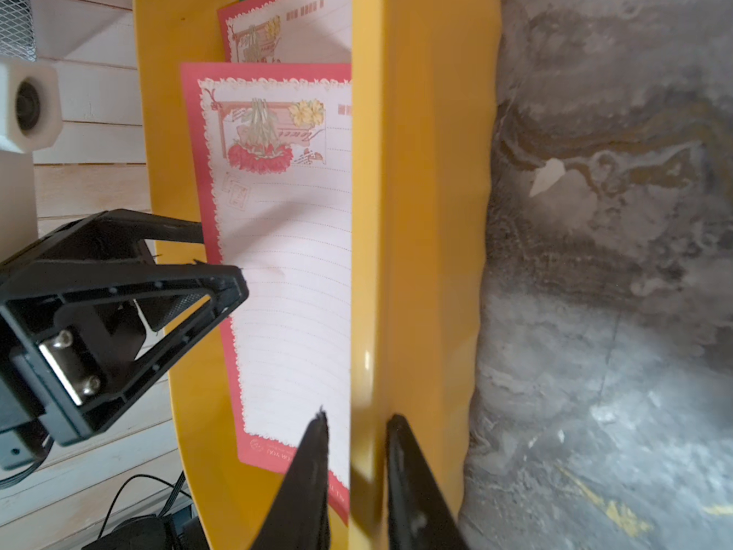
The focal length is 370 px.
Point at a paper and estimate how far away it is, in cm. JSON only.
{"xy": [269, 116], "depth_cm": 15.4}
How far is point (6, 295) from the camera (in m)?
0.118
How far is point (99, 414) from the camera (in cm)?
13.7
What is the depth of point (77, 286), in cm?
12.7
